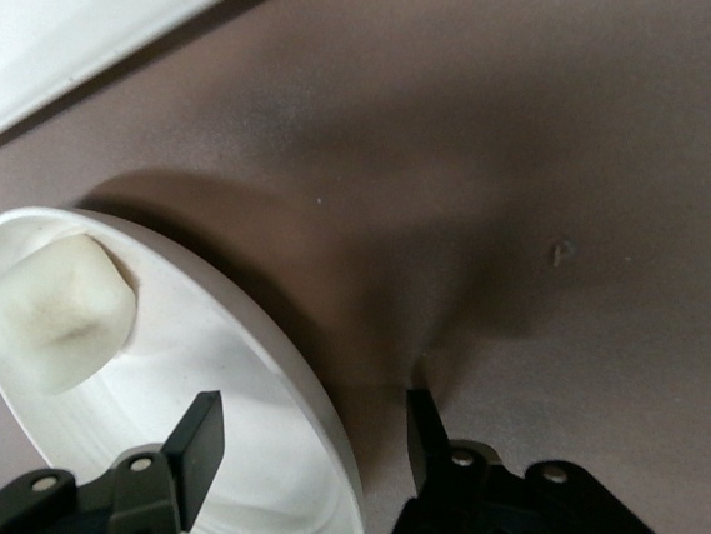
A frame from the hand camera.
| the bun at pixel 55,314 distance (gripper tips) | 106 millimeters |
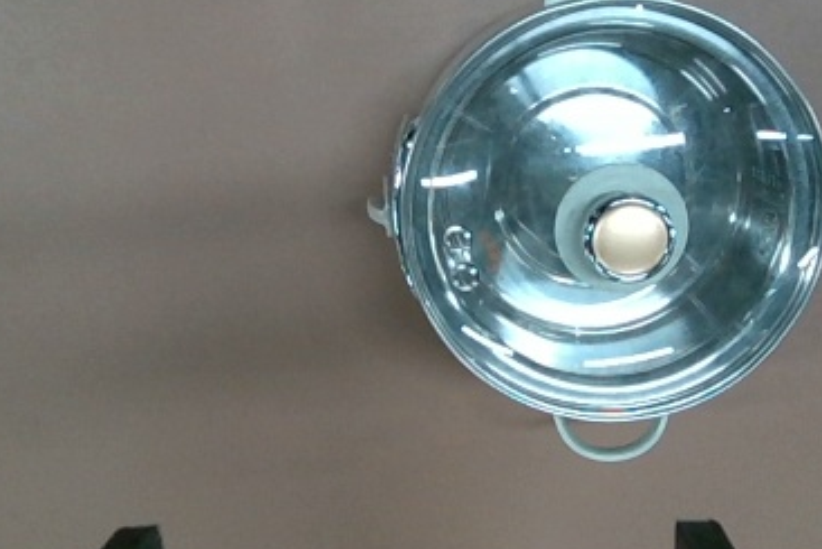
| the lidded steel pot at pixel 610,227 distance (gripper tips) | 288 millimeters |
